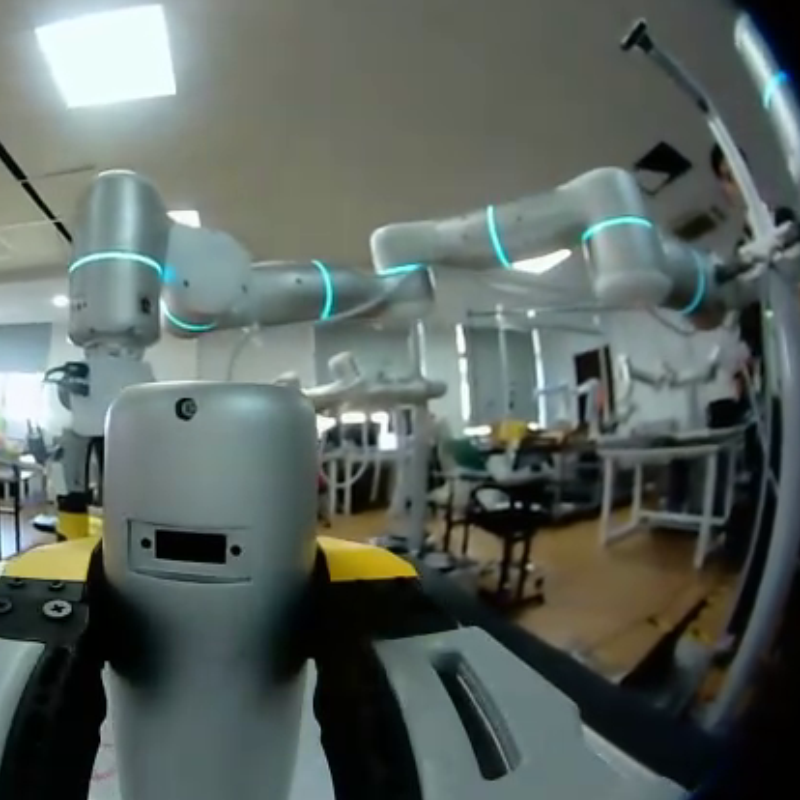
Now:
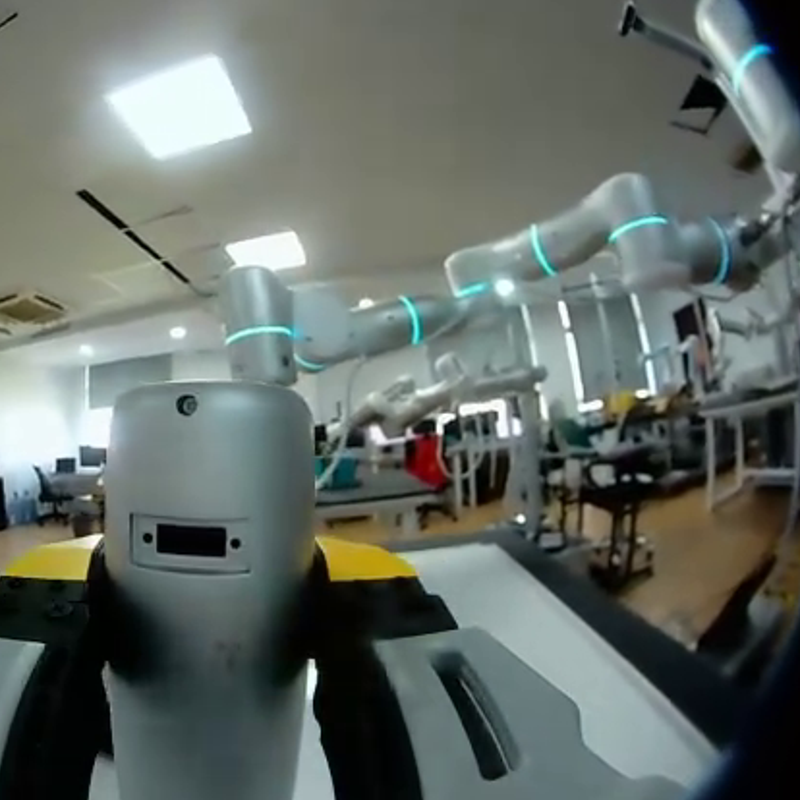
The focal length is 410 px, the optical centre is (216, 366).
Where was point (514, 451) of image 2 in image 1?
[402, 464]
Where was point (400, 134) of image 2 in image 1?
[332, 127]
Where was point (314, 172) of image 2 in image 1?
[231, 151]
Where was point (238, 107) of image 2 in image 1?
[168, 64]
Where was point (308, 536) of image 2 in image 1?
on the gripper
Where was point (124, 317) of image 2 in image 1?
[9, 278]
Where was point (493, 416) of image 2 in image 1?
[377, 428]
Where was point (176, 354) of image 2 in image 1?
[56, 324]
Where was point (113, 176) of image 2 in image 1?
[21, 120]
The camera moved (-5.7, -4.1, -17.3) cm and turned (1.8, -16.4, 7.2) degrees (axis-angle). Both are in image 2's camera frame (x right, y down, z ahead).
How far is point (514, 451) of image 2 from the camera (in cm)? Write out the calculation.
In image 1: (402, 464)
Lens distortion: too large to triangulate
Depth by eye ≈ 178.9 cm
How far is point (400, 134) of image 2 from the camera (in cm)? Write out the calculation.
In image 1: (332, 127)
Lens distortion: too large to triangulate
Depth by eye ≈ 199.0 cm
